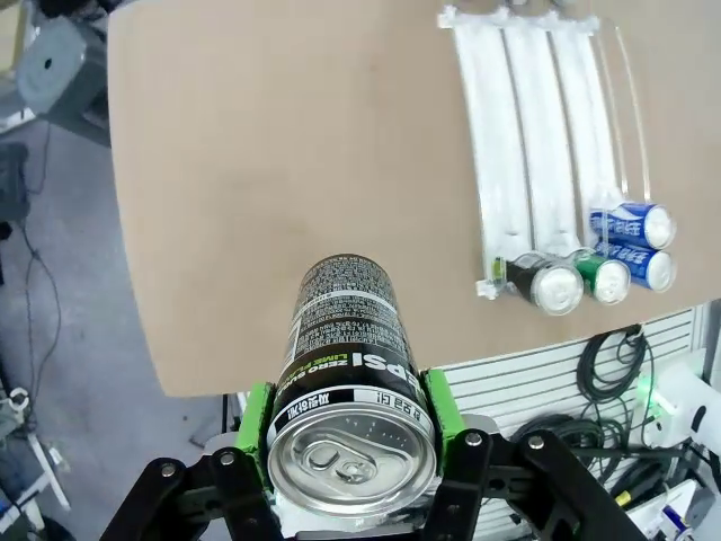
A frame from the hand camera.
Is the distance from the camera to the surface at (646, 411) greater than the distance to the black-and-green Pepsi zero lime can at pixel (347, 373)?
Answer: yes
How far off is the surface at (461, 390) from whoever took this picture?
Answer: About 72.2 centimeters from the camera.
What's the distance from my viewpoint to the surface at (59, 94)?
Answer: Estimated at 85.0 centimeters.
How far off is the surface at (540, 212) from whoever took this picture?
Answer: 50.5 centimeters, roughly.
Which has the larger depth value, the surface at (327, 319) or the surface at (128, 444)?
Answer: The surface at (128, 444) is the farther one.
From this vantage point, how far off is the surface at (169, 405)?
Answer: Maybe 152.3 centimeters.
